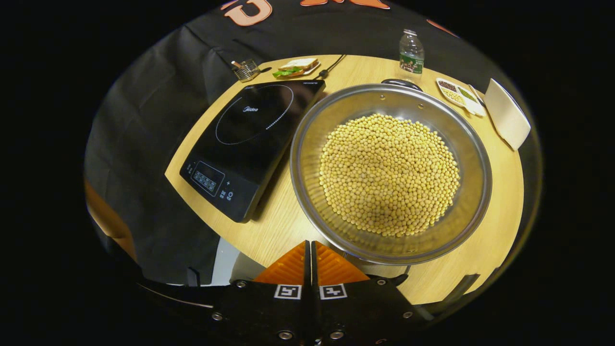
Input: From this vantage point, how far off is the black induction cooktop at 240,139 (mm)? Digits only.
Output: 201
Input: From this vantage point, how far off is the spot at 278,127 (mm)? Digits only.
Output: 193
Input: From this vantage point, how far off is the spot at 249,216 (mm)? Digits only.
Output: 174
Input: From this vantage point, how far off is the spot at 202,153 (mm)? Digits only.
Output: 213
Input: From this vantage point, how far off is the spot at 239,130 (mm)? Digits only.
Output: 207
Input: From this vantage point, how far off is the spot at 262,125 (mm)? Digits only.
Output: 200
